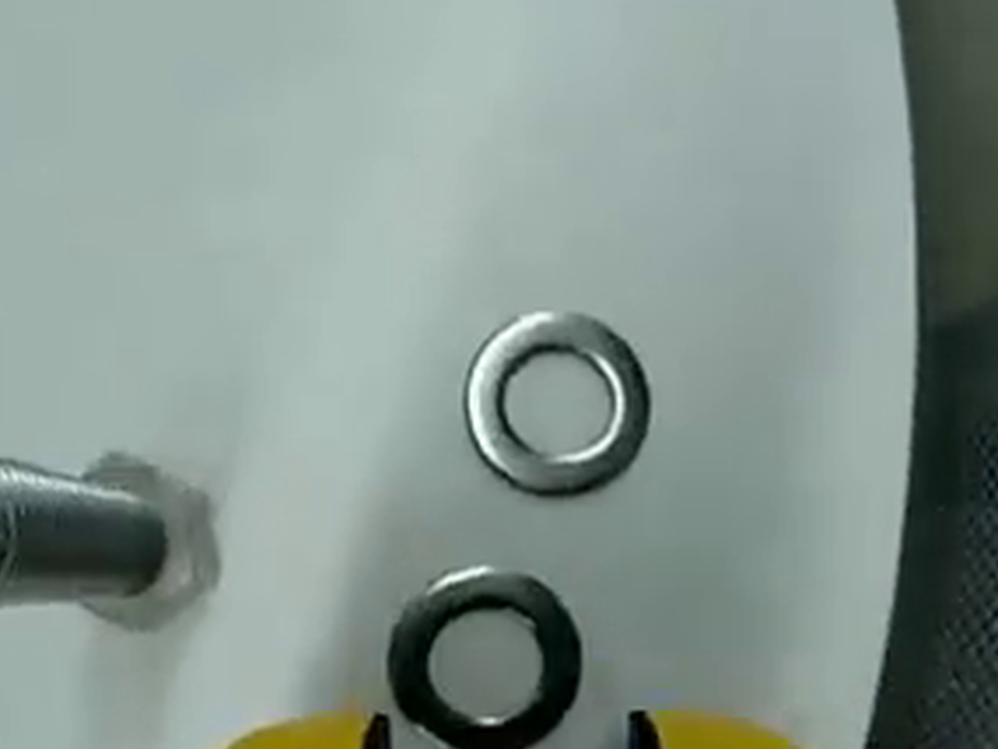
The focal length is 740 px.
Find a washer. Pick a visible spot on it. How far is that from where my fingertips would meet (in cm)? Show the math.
Where the fingertips would meet: at (480, 673), depth ≈ 12.4 cm
Washer: at (463, 593), depth ≈ 13.5 cm
Forward = object depth − fingertip depth = 13.5 − 12.4 = 1.1 cm
Right of the fingertips ≈ -0.3 cm
Down from the fingertips ≈ -1.2 cm
Straight-line distance = √(forward² + right² + down²) = √(1.1² + (-0.3)² + (-1.2)²) = 1.7 cm
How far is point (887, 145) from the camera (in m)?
0.170
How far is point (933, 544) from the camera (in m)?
0.155
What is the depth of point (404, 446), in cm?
14.2
